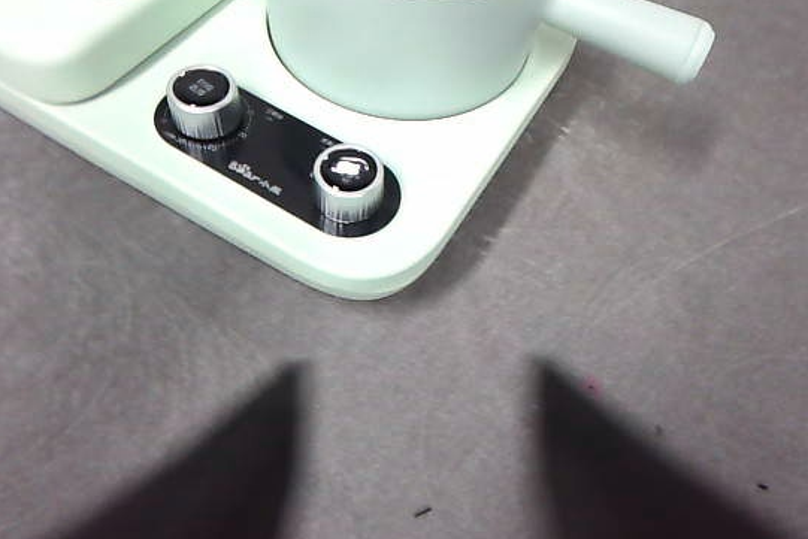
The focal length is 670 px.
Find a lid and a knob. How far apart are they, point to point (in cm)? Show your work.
Lid: pixel (12, 15), depth ≈ 32.6 cm
Knob: pixel (348, 172), depth ≈ 31.3 cm
Difference in the image plane ≈ 18.0 cm
Depth difference = 32.6 - 31.3 = 1.3 cm
Total distance = sqrt(difference in the image plane^2 + depth difference^2) = sqrt(18.0^2 + 1.3^2) = 18.0 cm
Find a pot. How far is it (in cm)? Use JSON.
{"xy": [398, 41], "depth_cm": 31.5}
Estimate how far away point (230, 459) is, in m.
0.086
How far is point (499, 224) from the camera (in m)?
0.396
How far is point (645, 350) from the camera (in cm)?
36.0
